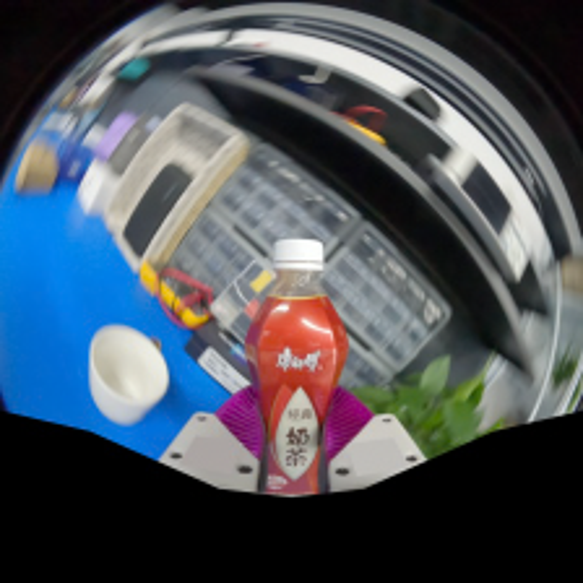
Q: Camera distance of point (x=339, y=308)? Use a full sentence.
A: From the lens, point (x=339, y=308) is about 44 cm away.
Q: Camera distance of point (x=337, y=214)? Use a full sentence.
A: From the lens, point (x=337, y=214) is about 42 cm away.
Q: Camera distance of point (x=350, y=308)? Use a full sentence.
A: From the lens, point (x=350, y=308) is about 44 cm away.
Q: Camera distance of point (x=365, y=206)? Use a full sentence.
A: From the lens, point (x=365, y=206) is about 54 cm away.
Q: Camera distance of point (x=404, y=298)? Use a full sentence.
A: From the lens, point (x=404, y=298) is about 42 cm away.
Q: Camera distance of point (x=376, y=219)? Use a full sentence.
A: From the lens, point (x=376, y=219) is about 54 cm away.
